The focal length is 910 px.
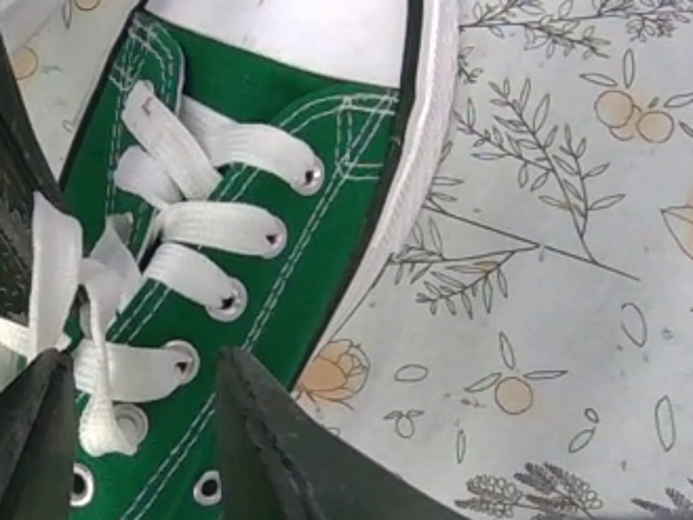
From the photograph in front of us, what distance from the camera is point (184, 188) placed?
8.10 inches

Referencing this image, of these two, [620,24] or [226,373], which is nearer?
[226,373]

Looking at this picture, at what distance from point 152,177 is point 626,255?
0.121 metres

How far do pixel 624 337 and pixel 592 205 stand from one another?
3.4cm

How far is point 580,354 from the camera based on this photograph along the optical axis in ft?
0.808

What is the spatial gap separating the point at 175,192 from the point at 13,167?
5.0 cm

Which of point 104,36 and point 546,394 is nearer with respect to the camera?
point 546,394

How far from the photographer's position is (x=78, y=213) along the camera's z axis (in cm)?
23.1

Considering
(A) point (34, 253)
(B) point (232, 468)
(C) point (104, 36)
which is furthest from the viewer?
(C) point (104, 36)

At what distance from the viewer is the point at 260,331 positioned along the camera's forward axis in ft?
0.678

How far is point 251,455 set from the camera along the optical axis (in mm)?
102

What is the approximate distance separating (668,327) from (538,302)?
0.030 m

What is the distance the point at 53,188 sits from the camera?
180 mm

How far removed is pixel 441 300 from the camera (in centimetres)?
25.1

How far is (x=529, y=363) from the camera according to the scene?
24.7 centimetres

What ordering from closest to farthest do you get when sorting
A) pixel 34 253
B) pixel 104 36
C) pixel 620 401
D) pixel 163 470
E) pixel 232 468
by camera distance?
pixel 232 468
pixel 34 253
pixel 163 470
pixel 620 401
pixel 104 36

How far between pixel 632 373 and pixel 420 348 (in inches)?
2.01

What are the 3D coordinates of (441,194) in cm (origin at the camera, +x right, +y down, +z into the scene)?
(2.3, -1.7, 25.3)

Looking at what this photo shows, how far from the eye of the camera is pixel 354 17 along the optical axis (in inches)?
8.52

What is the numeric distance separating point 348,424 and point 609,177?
3.61 inches

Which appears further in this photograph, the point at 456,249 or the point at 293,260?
the point at 456,249

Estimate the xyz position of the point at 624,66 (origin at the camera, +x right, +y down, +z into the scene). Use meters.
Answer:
(0.068, -0.049, 0.251)

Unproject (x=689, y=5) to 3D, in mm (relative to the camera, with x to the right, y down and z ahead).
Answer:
(83, -64, 250)
